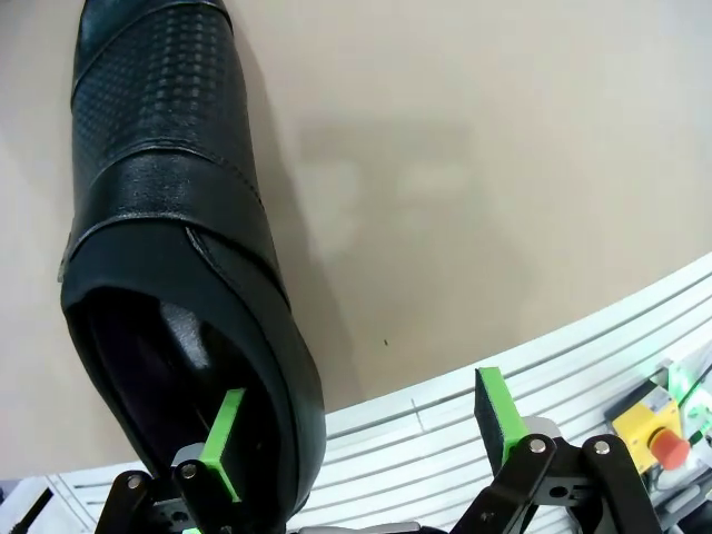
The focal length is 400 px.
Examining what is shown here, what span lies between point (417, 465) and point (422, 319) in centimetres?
26.3

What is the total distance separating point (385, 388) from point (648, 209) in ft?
0.596

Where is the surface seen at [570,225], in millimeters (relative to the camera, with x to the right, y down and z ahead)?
(108, -26, 189)

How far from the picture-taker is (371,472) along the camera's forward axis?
1.277 ft

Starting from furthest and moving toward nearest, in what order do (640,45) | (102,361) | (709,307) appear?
(709,307)
(640,45)
(102,361)

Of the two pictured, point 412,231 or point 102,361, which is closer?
point 102,361

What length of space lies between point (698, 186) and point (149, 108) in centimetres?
29.2

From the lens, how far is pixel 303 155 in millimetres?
176

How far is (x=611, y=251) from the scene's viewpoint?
7.64 inches

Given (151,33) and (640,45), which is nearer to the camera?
(151,33)

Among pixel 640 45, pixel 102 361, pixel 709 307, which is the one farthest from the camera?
pixel 709 307

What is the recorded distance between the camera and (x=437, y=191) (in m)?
0.183

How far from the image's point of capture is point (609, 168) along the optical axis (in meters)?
0.182

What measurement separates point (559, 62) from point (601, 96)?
1.19 inches

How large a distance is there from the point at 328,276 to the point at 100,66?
143 mm

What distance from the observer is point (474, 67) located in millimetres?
168

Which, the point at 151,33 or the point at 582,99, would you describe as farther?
the point at 582,99

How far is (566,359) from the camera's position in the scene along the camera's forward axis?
0.363 metres

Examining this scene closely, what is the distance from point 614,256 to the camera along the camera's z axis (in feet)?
0.639

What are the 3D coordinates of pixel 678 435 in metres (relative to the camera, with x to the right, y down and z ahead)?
(0.362, 0.184, 0.330)

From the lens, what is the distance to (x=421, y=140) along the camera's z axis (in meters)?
0.176

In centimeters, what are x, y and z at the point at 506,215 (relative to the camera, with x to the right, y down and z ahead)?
(7.1, -2.9, 18.7)

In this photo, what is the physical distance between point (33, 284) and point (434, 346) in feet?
0.770
